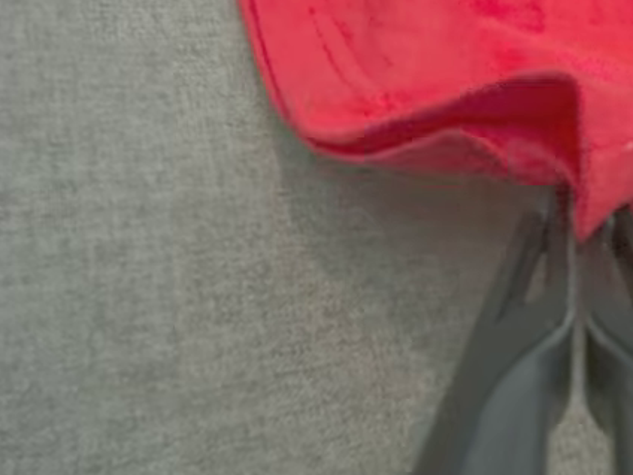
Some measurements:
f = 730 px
Operator: What's the distance from my viewpoint to the surface at (x=132, y=165) (m)? Number only.
Robot: 0.158
Operator: What's the distance from my viewpoint to the surface at (x=397, y=369) (m)? Number only.
Robot: 0.145
Operator: What's the distance from my viewpoint to the surface at (x=224, y=209) (m)? Number only.
Robot: 0.156
Operator: What's the distance from my viewpoint to the surface at (x=42, y=402) (m)? Number only.
Robot: 0.140
